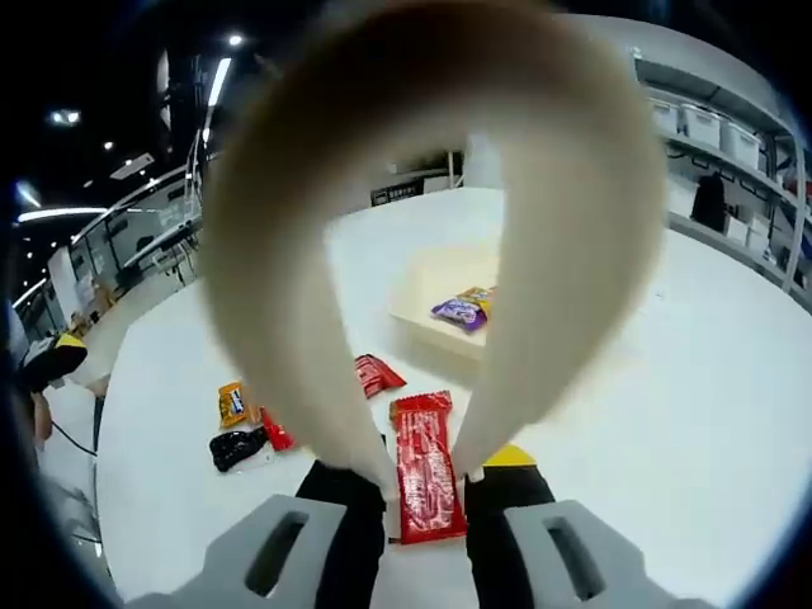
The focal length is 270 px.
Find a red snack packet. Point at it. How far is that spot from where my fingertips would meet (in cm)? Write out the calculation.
Where the fingertips would meet: pixel (442, 425), depth ≈ 12.8 cm
Red snack packet: pixel (376, 377), depth ≈ 17.5 cm
Ahead = object depth - fingertip depth = 17.5 - 12.8 = 4.7 cm
Right of the fingertips ≈ -4.1 cm
Down from the fingertips ≈ -1.4 cm
Straight-line distance = √(ahead² + right² + down²) = √(4.7² + (-4.1)² + (-1.4)²) = 6.4 cm
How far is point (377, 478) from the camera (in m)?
0.062
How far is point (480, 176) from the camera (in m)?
2.230
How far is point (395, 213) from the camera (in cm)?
64.8
